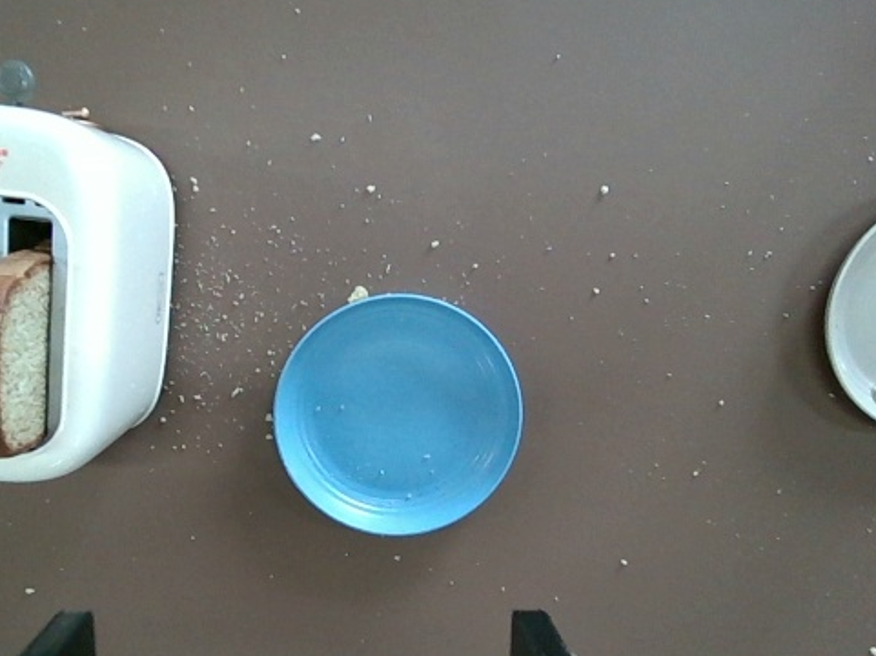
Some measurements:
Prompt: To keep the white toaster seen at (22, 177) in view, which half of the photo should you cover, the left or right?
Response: Right

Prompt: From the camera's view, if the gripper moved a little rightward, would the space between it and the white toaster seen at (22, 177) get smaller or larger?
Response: Larger

